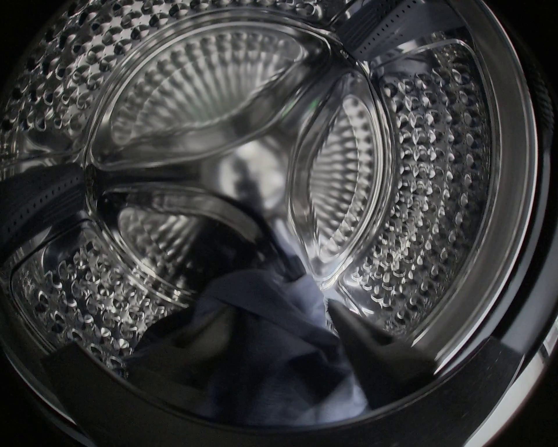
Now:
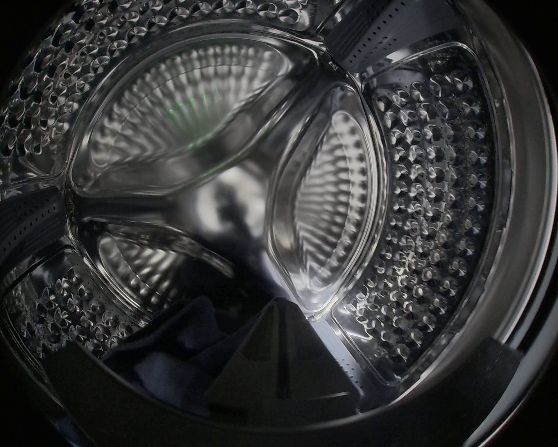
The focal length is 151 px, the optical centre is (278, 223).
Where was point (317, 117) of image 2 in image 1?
[329, 100]
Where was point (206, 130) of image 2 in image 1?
[232, 108]
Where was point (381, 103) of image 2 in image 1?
[388, 89]
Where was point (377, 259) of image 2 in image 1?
[382, 232]
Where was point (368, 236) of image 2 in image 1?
[374, 211]
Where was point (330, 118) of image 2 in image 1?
[341, 102]
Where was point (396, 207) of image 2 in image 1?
[400, 184]
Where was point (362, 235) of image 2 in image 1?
[368, 210]
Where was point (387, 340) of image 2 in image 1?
[389, 305]
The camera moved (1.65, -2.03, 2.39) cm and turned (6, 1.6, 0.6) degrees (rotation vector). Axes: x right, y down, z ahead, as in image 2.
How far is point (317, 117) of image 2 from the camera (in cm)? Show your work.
Same point in image 1: (329, 100)
Lens distortion: too large to triangulate
Estimated depth ~ 16.2 cm
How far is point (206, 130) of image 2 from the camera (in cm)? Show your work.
Same point in image 1: (232, 108)
Lens distortion: too large to triangulate
Estimated depth ~ 13.2 cm
